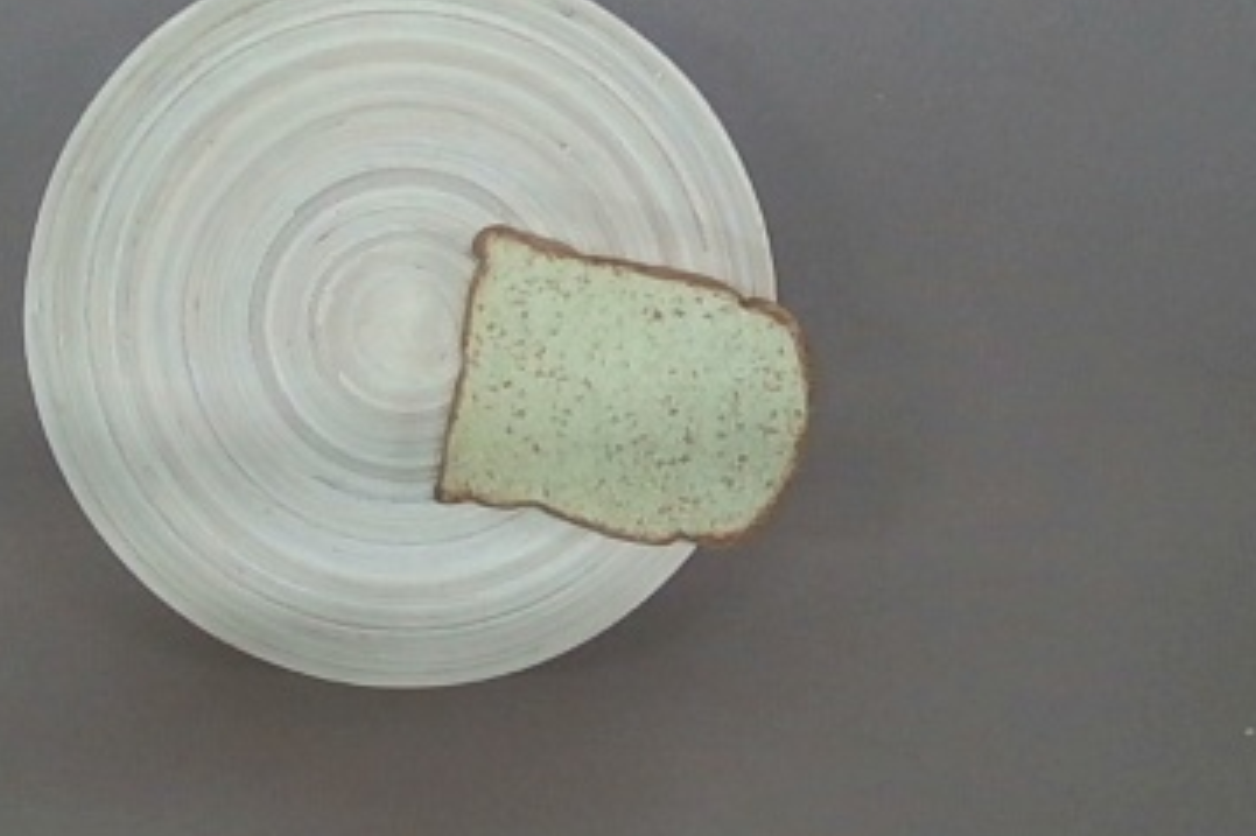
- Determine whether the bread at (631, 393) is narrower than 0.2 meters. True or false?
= true
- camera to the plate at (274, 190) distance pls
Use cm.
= 55.3
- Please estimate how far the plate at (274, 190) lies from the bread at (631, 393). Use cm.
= 16.7
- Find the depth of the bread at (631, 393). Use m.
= 0.542
